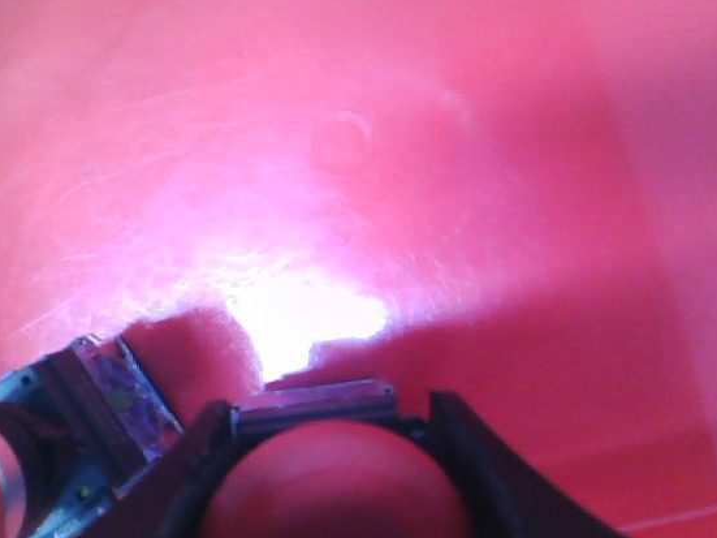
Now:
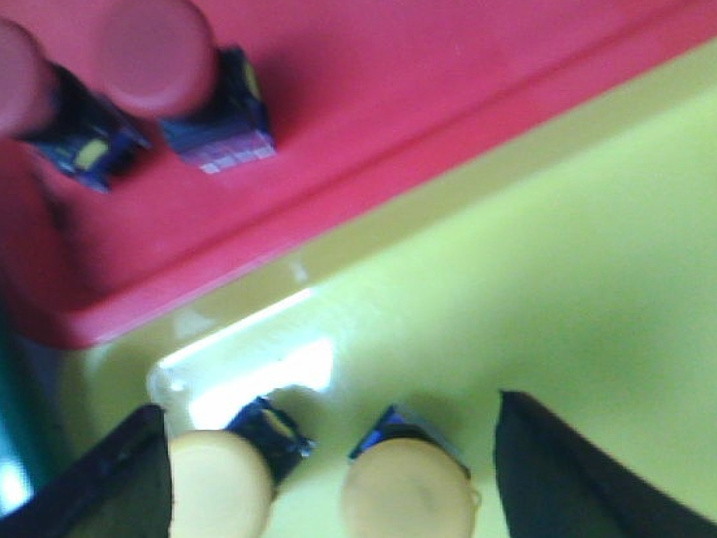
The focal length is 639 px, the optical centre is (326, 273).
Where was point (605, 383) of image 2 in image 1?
out of view
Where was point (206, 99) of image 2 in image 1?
out of view
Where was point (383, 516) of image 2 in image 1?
out of view
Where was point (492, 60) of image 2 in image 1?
out of view
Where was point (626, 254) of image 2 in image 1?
out of view
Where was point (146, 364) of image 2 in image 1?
out of view
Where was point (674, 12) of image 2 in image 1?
out of view
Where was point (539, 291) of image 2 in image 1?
out of view
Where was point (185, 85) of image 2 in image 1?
out of view
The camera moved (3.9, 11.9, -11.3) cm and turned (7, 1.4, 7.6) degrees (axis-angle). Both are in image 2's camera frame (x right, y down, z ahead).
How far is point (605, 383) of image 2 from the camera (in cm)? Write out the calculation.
In image 1: out of view, so can't triangulate
Depth: about 24.9 cm
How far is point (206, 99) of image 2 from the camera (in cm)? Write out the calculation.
In image 1: out of view, so can't triangulate
Depth: about 20.3 cm
